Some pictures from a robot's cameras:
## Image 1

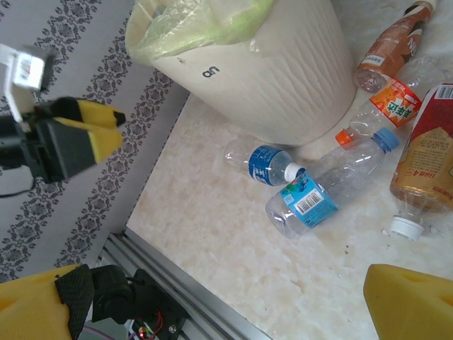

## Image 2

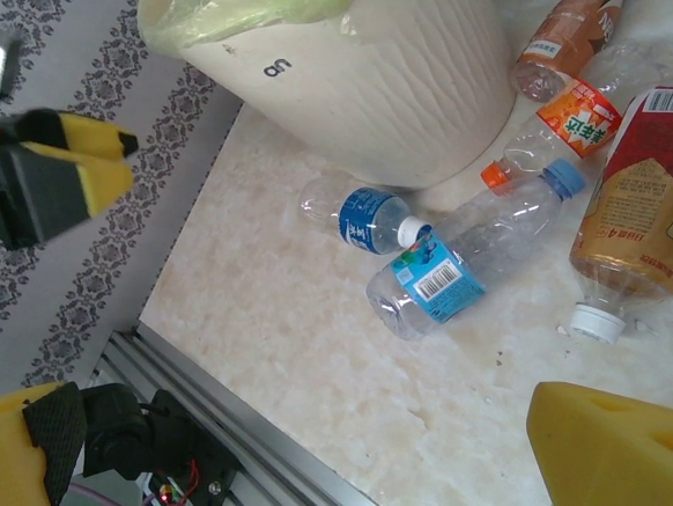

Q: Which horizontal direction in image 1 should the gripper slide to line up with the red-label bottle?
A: Right.
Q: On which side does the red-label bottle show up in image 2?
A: Right.
